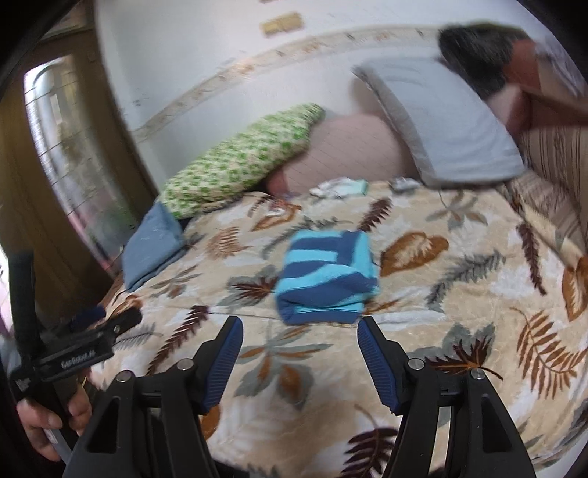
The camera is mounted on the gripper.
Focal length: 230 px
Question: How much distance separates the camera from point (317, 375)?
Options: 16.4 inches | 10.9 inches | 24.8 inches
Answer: 10.9 inches

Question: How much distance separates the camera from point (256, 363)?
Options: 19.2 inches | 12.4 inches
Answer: 12.4 inches

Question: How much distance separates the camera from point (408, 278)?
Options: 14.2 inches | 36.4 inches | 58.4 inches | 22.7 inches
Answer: 14.2 inches

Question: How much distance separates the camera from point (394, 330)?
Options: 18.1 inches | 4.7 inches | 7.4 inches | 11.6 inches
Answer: 11.6 inches

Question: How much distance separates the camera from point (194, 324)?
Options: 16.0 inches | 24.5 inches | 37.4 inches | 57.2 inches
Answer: 16.0 inches

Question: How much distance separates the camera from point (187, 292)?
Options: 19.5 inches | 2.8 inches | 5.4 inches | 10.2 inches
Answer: 19.5 inches

